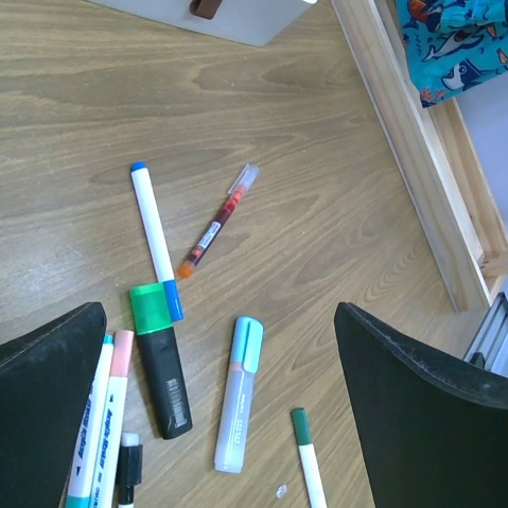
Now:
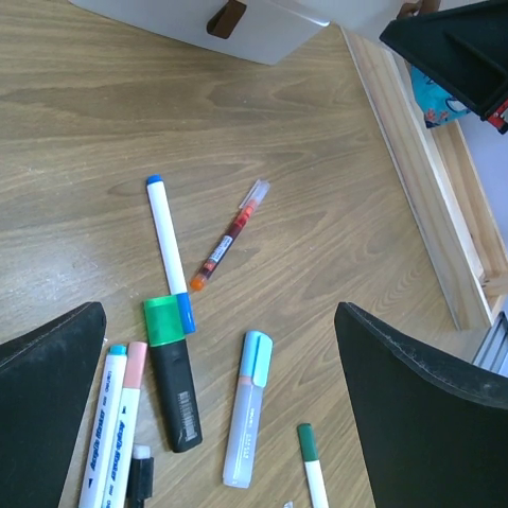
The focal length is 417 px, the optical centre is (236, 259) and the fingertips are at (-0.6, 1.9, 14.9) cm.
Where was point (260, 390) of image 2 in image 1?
[251, 376]
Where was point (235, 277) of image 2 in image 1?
[225, 263]
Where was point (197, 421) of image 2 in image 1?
[187, 408]
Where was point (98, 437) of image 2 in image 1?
[85, 425]
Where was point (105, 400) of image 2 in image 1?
[92, 389]
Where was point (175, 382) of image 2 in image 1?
[163, 369]
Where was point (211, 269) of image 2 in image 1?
[199, 256]
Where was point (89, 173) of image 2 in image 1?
[71, 161]
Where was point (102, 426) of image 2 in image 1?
[89, 415]
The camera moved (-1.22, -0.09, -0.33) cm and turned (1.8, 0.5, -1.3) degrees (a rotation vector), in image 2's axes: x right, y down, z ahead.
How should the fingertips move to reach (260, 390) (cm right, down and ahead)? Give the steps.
Match in image 1: (251, 376)
Lens distortion: small
Corrected for the turn = (251, 376) rotated by (-1.8, -0.5, 1.3) degrees = (245, 391)
Parallax in x = 245 − 260 = -15 px
Pixels from centre = 245 − 236 = 9 px
Depth = (focal length × move right − pixels from centre × move ahead) ÷ parallax = (417 × (-1.22) − 9 × (-0.33)) ÷ (-15) = (-508.74 − (-2.97)) ÷ (-15) = -505.77 ÷ (-15) = 33.7 cm
Right of the camera = (x − centre x) × depth ÷ focal length = (260 − 236) × 33.7 ÷ 417 = 1.9 cm
Down from the camera = (y − centre y) × depth ÷ focal length = (390 − 259) × 33.7 ÷ 417 = 10.6 cm
Offset = (right, down, depth) − fingertips = (1.9, 10.6, 33.7) − (-0.6, 1.9, 14.9) = (2.5, 8.7, 18.8) cm
Is that point where the fingertips would close? no
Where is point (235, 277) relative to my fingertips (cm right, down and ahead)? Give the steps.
Match in image 1: (225, 263)
Lens distortion: small
Corrected for the turn = (225, 263) rotated by (-1.8, -0.5, 1.3) degrees = (221, 276)
Parallax in x = 221 − 235 = -14 px
Pixels from centre = 221 − 236 = -15 px
Depth = (focal length × move right − pixels from centre × move ahead) ÷ parallax = (417 × (-1.22) − (-15) × (-0.33)) ÷ (-14) = (-508.74 − 4.95) ÷ (-14) = -513.69 ÷ (-14) = 36.7 cm
Right of the camera = (x − centre x) × depth ÷ focal length = (235 − 236) × 36.7 ÷ 417 = -0.1 cm
Down from the camera = (y − centre y) × depth ÷ focal length = (277 − 259) × 36.7 ÷ 417 = 1.6 cm
Offset = (right, down, depth) − fingertips = (-0.1, 1.6, 36.7) − (-0.6, 1.9, 14.9) = (0.5, -0.3, 21.8) cm
Is that point where the fingertips would close? no
